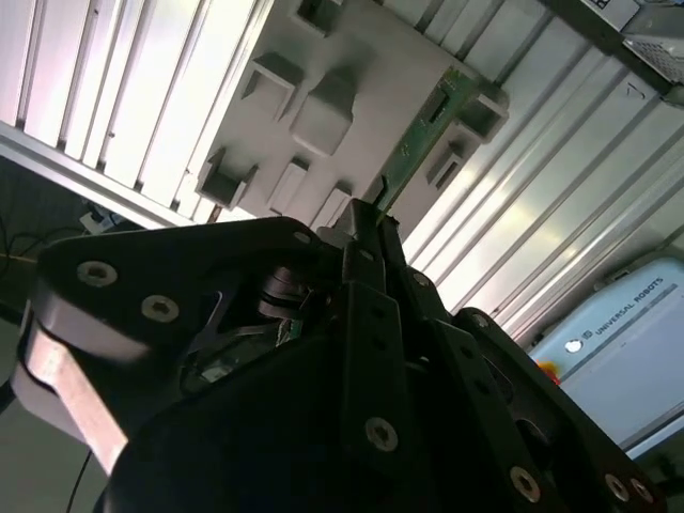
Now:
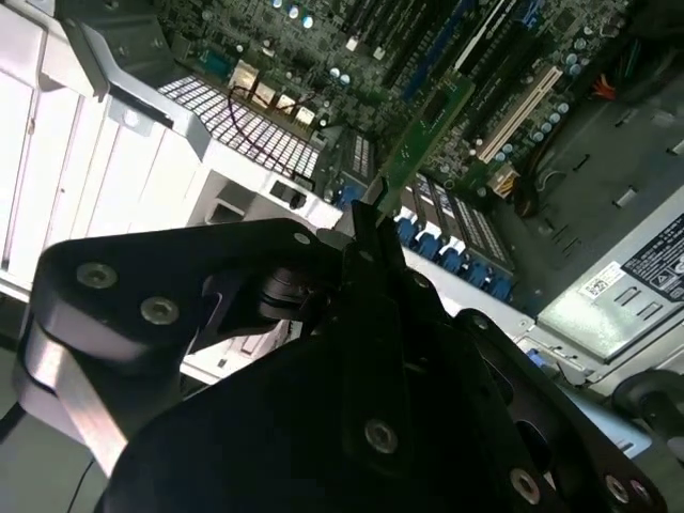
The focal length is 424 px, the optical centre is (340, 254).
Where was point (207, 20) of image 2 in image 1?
out of view
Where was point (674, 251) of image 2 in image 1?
out of view
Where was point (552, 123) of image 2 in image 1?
out of view
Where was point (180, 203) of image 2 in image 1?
[246, 19]
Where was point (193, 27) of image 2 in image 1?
out of view
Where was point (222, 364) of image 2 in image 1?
hidden
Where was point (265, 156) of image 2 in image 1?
out of view
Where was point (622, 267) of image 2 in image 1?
out of view
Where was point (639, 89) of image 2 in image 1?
out of view
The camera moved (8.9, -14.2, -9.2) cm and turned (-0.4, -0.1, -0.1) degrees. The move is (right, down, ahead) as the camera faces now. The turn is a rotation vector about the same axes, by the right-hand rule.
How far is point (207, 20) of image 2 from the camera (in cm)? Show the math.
Match in image 1: out of view, so can't triangulate
Depth by eye ~ 32.5 cm
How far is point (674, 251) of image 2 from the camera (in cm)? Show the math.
Match in image 1: out of view, so can't triangulate
Depth by eye ~ 23.9 cm
